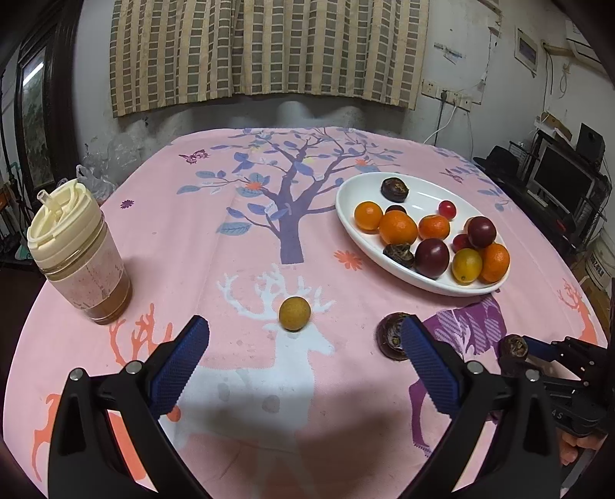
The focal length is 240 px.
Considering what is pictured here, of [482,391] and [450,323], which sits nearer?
[482,391]

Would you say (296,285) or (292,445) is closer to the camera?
(292,445)

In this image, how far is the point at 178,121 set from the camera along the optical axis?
0.880 metres

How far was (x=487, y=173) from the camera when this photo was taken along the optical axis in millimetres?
985

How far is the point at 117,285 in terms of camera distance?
16.6 cm

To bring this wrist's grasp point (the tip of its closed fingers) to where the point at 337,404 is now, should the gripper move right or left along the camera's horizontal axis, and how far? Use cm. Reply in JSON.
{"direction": "right", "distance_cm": 2.4}

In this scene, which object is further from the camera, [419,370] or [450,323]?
[450,323]

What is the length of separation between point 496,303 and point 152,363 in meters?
0.319

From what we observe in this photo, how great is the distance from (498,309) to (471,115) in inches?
51.01

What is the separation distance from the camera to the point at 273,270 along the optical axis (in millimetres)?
235

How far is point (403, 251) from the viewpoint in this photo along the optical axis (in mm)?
220

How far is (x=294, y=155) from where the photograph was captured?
0.451 m

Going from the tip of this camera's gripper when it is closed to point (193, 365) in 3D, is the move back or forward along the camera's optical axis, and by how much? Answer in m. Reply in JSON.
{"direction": "back", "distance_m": 0.042}

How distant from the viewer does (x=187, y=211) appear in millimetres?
296

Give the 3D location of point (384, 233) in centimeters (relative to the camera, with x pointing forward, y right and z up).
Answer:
(24.8, 8.8, 2.1)

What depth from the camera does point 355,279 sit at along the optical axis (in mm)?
229

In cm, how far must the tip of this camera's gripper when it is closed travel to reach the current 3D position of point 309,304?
7.9

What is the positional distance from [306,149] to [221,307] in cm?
40.3

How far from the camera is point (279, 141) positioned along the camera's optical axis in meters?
0.511

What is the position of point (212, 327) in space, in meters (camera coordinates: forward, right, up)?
(0.182, -0.077, -0.063)

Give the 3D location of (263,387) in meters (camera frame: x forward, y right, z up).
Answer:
(0.150, -0.029, -0.098)

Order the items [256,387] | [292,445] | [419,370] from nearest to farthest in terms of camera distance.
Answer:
[419,370] → [292,445] → [256,387]

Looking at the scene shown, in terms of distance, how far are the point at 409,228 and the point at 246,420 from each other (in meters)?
0.236

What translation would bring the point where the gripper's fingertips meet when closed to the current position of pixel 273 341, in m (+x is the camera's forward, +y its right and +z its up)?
(0.049, -0.025, -0.036)

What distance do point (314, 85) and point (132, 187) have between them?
79.7cm

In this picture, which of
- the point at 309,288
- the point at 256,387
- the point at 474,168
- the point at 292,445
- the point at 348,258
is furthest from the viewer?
the point at 474,168

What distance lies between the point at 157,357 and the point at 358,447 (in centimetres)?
14.0
